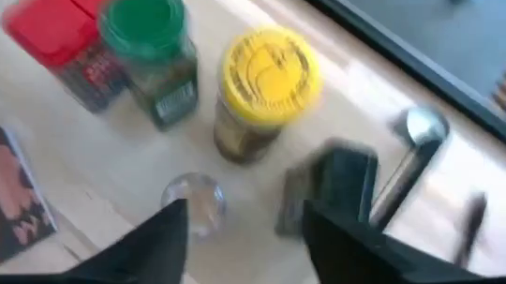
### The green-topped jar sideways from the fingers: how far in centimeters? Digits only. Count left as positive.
4.7

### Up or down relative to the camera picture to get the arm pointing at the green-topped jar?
up

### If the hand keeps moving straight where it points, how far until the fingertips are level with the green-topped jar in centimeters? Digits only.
5.7

